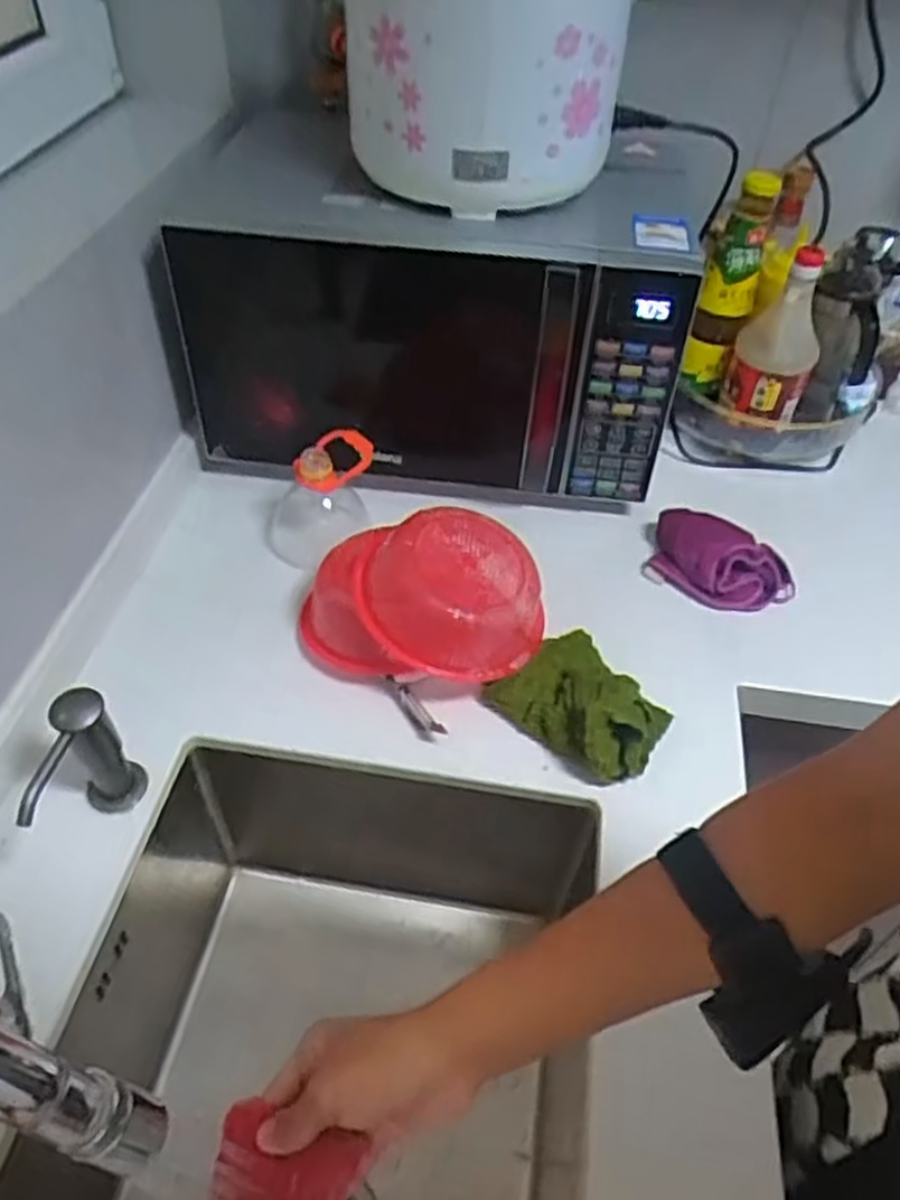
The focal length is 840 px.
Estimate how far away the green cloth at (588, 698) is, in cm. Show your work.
Edges: (529, 661), (644, 771)
Real size ≈ 13.5 cm
Apparent size = √((644 − 529)² + (771 − 661)²) = 159 px
Distance from the camera = focal length × real size ÷ apparent size = 840 × 13.5 ÷ 159 = 71.3 cm
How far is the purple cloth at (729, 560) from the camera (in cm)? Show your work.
Edges: (653, 527), (793, 597)
Real size ≈ 15.9 cm
Apparent size = √((793 − 653)² + (597 − 527)²) = 157 px
Distance from the camera = focal length × real size ÷ apparent size = 840 × 15.9 ÷ 157 = 85.1 cm
